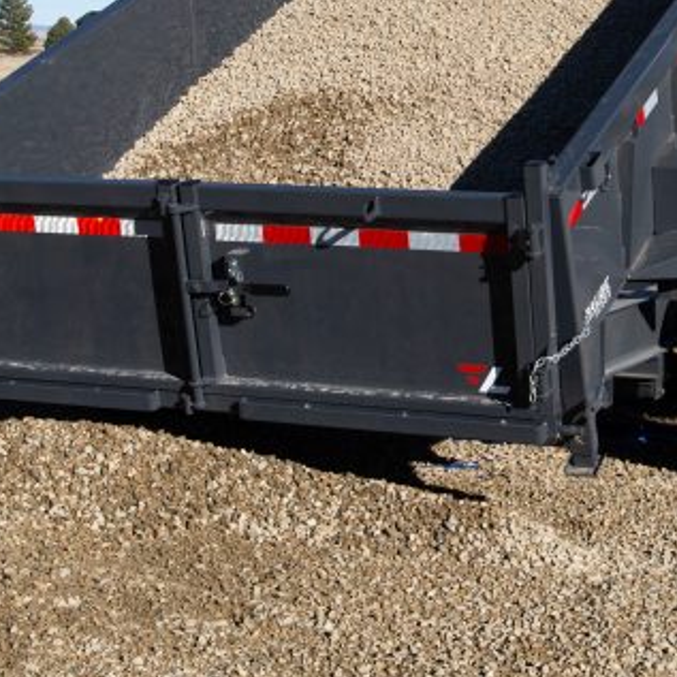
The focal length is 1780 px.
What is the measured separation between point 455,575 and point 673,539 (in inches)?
34.6

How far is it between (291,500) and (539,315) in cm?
133

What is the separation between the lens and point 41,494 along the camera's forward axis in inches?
244

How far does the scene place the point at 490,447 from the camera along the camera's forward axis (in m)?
6.84

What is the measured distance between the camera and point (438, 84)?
732cm

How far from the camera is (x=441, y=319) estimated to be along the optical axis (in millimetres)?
5465

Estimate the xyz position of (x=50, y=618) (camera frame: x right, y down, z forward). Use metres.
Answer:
(-0.86, 0.84, 5.40)

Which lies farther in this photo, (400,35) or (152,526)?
(400,35)

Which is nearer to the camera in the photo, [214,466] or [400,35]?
[214,466]

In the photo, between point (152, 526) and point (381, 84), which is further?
point (381, 84)

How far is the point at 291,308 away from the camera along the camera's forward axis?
18.6ft

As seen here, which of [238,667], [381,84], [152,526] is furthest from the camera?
[381,84]

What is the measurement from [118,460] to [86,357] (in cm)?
45

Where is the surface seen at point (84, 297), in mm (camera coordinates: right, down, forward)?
(-848, -136, 5974)

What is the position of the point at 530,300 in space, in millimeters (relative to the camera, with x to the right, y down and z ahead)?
(569, -114, 5248)

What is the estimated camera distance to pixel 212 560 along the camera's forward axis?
583 centimetres

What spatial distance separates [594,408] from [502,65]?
2.35m

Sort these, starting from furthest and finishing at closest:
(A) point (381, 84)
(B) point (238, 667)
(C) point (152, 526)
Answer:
(A) point (381, 84) > (C) point (152, 526) > (B) point (238, 667)

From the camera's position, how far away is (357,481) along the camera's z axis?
20.5 feet

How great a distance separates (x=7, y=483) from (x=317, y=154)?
5.85 ft

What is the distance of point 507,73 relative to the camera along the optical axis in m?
7.34

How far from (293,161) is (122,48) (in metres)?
0.89

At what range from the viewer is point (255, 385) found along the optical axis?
576 cm
